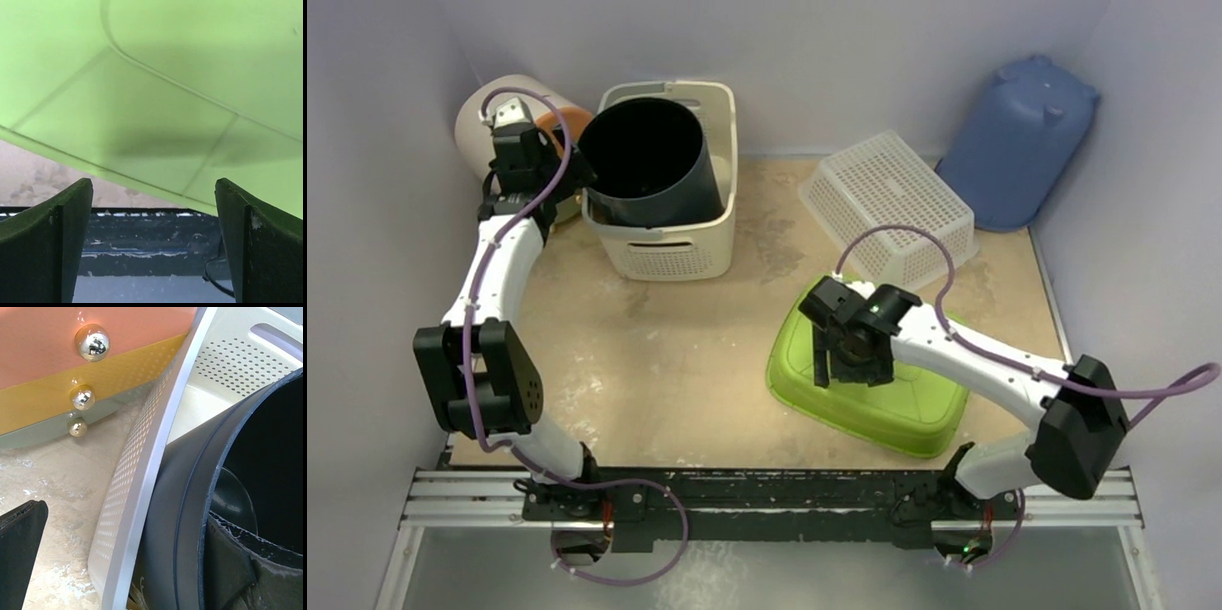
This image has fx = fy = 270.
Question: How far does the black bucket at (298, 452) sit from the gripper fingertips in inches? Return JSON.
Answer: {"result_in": 9.0}

